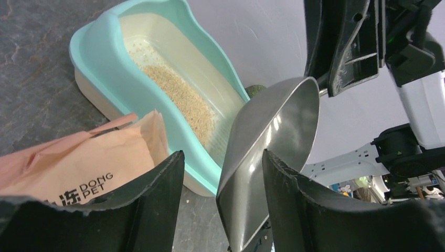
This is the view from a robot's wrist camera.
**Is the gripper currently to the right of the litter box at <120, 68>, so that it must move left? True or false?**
True.

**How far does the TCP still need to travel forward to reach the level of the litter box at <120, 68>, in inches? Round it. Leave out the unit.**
9

